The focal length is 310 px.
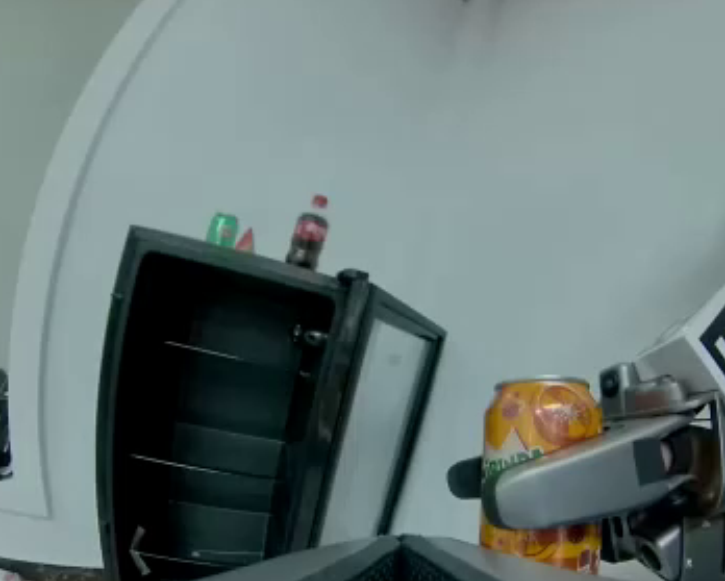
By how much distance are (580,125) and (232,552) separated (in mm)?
1441

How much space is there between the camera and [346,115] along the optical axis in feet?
2.911

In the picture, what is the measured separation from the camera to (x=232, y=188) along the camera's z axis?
0.791 meters

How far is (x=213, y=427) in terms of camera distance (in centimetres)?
72.1

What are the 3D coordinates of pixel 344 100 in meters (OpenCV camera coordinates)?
(-0.059, -0.546, 0.892)

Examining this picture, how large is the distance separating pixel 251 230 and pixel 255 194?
0.201 meters

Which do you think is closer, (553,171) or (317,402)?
(317,402)

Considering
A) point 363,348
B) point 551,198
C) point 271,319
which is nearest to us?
point 363,348

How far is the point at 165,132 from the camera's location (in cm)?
77.0

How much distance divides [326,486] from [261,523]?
19.33 inches

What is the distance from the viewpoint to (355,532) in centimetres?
66.6

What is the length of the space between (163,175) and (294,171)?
331mm

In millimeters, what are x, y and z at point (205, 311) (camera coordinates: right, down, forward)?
(-385, 38, 751)

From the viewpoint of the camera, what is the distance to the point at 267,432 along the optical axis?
755mm

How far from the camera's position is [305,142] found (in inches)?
33.36

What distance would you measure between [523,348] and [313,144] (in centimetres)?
73.2

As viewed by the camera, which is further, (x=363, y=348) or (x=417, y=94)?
(x=417, y=94)

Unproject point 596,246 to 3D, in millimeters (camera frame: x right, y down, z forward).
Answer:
(448, -109, 531)

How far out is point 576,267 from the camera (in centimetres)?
55.4

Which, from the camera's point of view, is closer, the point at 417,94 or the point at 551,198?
the point at 551,198

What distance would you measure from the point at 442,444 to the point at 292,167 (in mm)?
794

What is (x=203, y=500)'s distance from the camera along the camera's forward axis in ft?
2.245

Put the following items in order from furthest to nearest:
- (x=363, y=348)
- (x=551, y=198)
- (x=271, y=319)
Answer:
(x=271, y=319) → (x=551, y=198) → (x=363, y=348)
